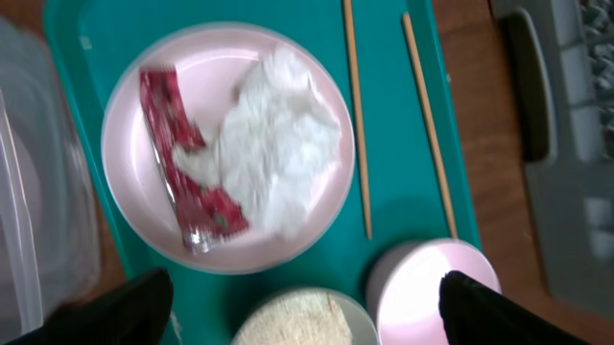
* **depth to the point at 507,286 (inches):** 13.3
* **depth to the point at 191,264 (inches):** 9.2
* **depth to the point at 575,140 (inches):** 11.0
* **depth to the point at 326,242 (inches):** 11.0
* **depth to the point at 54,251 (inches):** 8.1
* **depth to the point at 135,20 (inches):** 9.2
